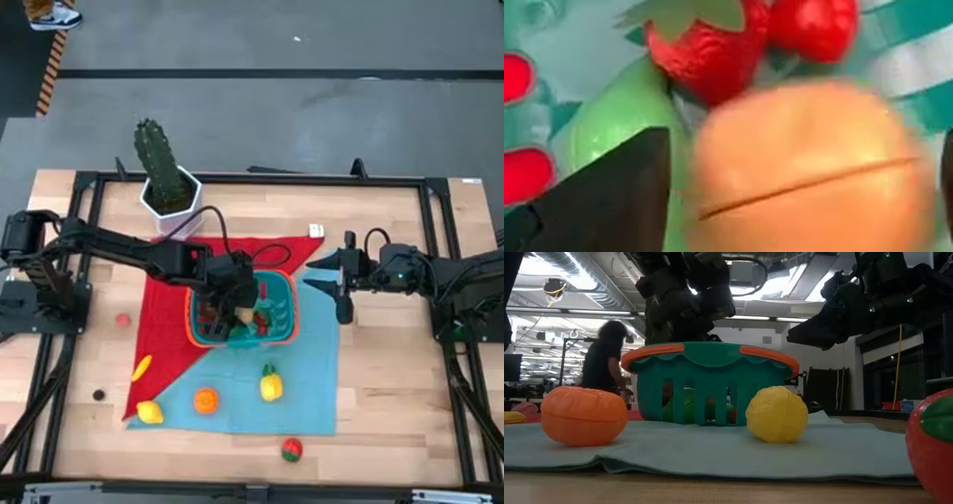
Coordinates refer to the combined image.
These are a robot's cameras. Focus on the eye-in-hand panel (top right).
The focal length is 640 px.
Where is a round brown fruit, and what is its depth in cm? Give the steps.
Pixel: (810, 199)
Opposite edges: (689, 199), (932, 199)
Size in pixels = 932 - 689 = 243 px
True size ~ 4.2 cm
Depth = focal length * true size / size in pixels = 640 * 4.2 / 243 = 11.1 cm
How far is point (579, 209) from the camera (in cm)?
7.1
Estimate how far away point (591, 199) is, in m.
0.074
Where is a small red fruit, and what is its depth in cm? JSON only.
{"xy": [810, 14], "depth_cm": 16.1}
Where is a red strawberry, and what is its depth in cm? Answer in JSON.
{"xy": [705, 54], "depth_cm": 14.6}
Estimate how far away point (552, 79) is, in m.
0.164
